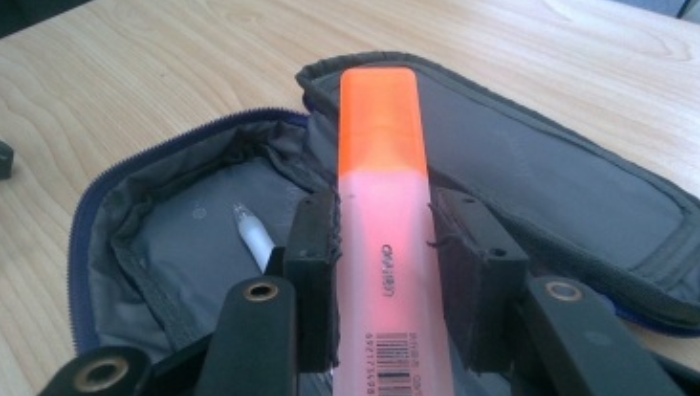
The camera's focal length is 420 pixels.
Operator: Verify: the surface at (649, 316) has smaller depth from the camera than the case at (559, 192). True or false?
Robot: True.
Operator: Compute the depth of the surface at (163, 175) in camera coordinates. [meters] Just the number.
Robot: 0.211
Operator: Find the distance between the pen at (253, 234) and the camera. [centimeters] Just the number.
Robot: 19.8
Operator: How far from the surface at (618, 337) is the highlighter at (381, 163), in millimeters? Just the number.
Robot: 53
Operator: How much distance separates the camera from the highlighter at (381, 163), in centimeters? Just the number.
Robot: 9.1
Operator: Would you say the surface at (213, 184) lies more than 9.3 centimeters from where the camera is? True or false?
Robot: True.
